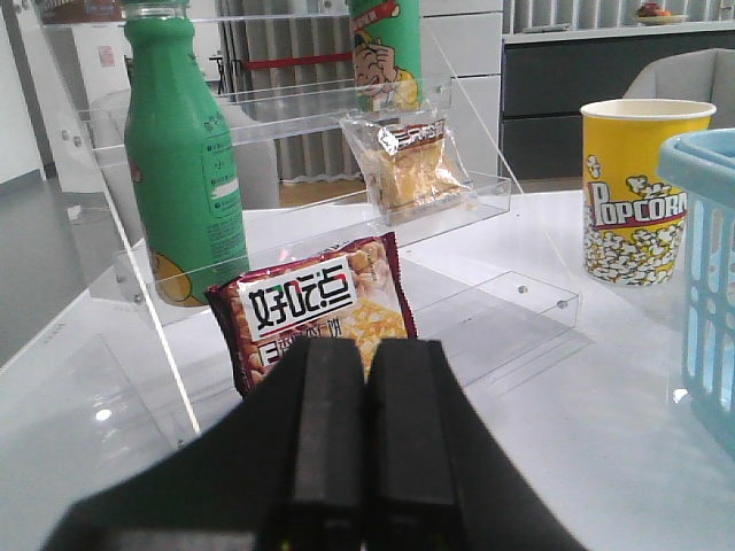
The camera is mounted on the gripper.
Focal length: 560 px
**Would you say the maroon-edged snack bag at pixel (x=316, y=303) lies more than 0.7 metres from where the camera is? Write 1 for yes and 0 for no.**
0

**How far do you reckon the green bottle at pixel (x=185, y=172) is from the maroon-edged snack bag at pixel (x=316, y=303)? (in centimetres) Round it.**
12 centimetres.

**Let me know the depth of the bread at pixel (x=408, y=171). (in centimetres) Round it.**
48 centimetres.

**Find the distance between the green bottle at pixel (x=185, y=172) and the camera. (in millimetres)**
348 millimetres.

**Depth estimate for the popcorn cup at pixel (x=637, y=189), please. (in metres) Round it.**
0.54 metres.

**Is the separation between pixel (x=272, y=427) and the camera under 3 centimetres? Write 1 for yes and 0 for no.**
0

